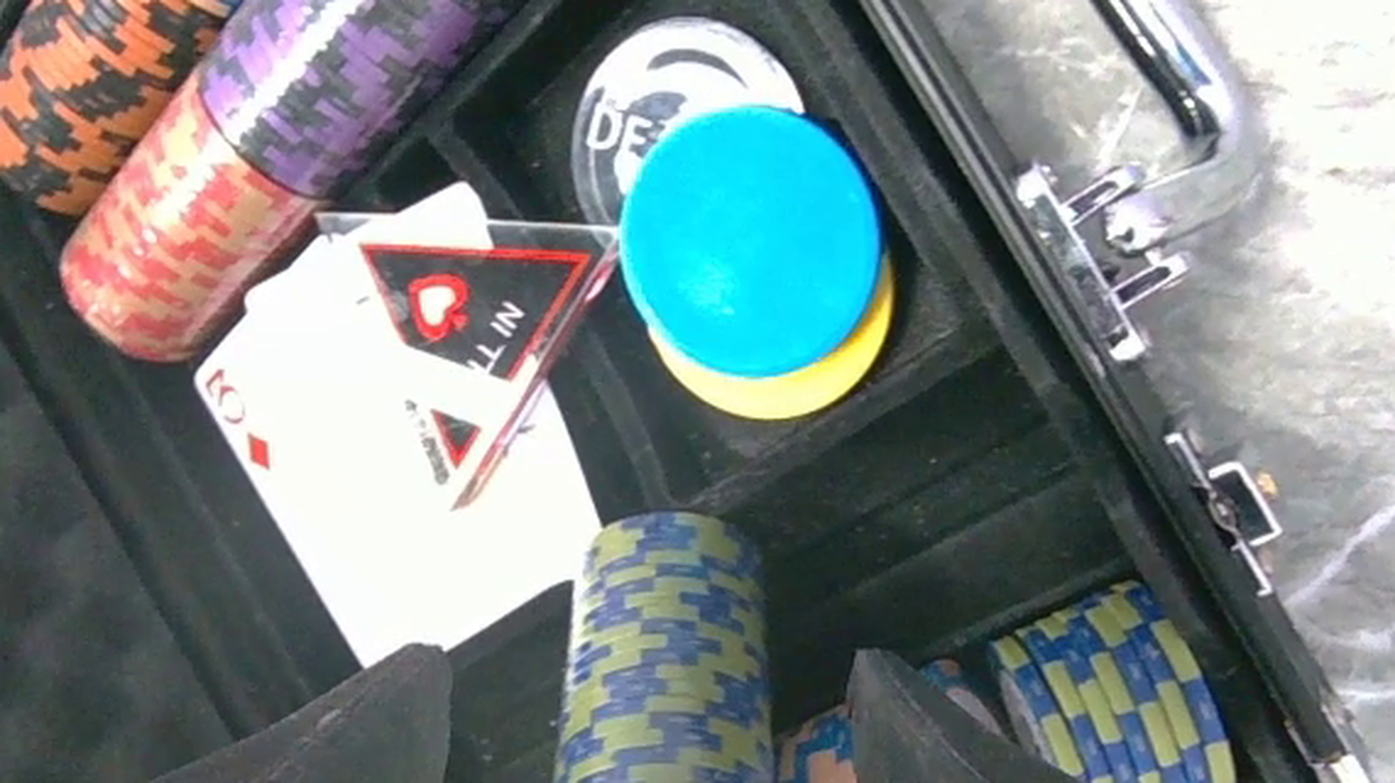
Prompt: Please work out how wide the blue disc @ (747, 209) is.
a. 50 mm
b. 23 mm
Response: a. 50 mm

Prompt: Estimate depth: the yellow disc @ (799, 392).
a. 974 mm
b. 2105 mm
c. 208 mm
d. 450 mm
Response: c. 208 mm

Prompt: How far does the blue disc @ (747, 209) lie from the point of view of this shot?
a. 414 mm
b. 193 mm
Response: b. 193 mm

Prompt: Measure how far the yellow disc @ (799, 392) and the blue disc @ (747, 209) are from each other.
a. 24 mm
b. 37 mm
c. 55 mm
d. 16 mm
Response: b. 37 mm

